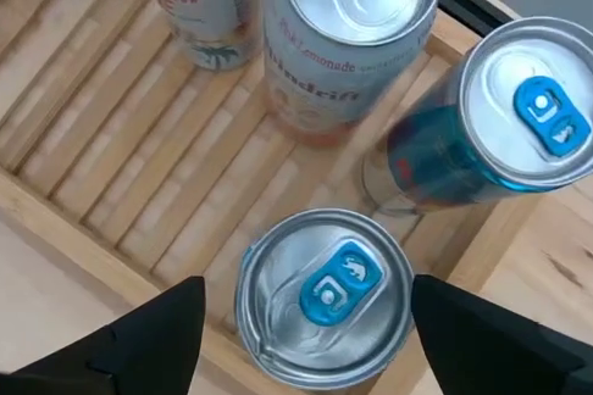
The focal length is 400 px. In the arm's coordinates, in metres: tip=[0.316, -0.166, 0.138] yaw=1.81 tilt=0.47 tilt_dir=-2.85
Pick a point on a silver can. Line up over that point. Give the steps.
Silver can: pixel (327, 299)
Spot straight below the gripper: (314, 289)
Error right in the picture ~ 0.003 m
Error up in the picture ~ -0.003 m
Picture right, in the arm's axes = (cos(yaw), sin(yaw)) = (cos(1.81), sin(1.81)) = (-0.237, 0.972)
Picture up, in the arm's axes = (-sin(yaw), cos(yaw)) = (-0.972, -0.237)
Move = error right * picture right + error up * picture up = 0.003 * (-0.237, 0.972) + (-0.003) * (-0.972, -0.237) = (0.002, 0.004) m
Target = tip + move = (0.316, -0.166) + (0.002, 0.004) = (0.318, -0.162) m
Distance to move = sqrt(0.002**2 + 0.004**2) = 0.004 m
Lined up before the move (within 0.02 m)? 0.004 < 0.02, so yes
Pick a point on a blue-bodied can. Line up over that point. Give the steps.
Blue-bodied can: pixel (524, 103)
Spot straight below the gripper: (314, 289)
Error right in the picture ~ 0.064 m
Error up in the picture ~ 0.054 m
Picture right, in the arm's axes = (cos(yaw), sin(yaw)) = (cos(1.81), sin(1.81)) = (-0.237, 0.972)
Picture up, in the arm's axes = (-sin(yaw), cos(yaw)) = (-0.972, -0.237)
Move = error right * picture right + error up * picture up = 0.064 * (-0.237, 0.972) + 0.054 * (-0.972, -0.237) = (-0.068, 0.049) m
Target = tip + move = (0.316, -0.166) + (-0.068, 0.049) = (0.248, -0.117) m
Distance to move = sqrt((-0.068)**2 + 0.049**2) = 0.084 m
Lined up before the move (within 0.02 m)? 0.084 >= 0.02, so no
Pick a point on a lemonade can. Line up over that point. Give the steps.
Lemonade can: pixel (347, 50)
Spot straight below the gripper: (314, 289)
Error right in the picture ~ 0.013 m
Error up in the picture ~ 0.079 m
Picture right, in the arm's axes = (cos(yaw), sin(yaw)) = (cos(1.81), sin(1.81)) = (-0.237, 0.972)
Picture up, in the arm's axes = (-sin(yaw), cos(yaw)) = (-0.972, -0.237)
Move = error right * picture right + error up * picture up = 0.013 * (-0.237, 0.972) + 0.079 * (-0.972, -0.237) = (-0.080, -0.006) m
Target = tip + move = (0.316, -0.166) + (-0.080, -0.006) = (0.236, -0.172) m
Distance to move = sqrt((-0.080)**2 + (-0.006)**2) = 0.080 m
Lined up before the move (within 0.02 m)? 0.080 >= 0.02, so no
